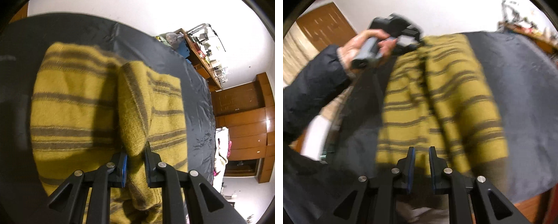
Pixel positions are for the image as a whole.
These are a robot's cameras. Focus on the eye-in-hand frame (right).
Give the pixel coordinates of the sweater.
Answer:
(438,106)

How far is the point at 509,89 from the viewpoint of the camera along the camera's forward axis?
0.18 m

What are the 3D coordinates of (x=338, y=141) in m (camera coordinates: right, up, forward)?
(-0.293, -0.100, 0.298)

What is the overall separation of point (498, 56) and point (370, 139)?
0.45m

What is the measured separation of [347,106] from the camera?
0.40 m

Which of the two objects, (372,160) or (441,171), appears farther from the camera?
(372,160)

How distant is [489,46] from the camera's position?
275 mm

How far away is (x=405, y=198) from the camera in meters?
0.14

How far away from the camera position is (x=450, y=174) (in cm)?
6.7

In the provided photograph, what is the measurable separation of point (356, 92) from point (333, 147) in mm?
261

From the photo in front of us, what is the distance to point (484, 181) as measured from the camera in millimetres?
55

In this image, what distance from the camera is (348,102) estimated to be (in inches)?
16.54

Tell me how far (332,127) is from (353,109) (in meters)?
0.16

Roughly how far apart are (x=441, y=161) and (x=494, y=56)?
339 mm

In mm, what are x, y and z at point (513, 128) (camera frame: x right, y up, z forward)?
(166, -26, 141)

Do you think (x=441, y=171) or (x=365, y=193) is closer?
(x=365, y=193)

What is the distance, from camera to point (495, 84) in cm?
20.0
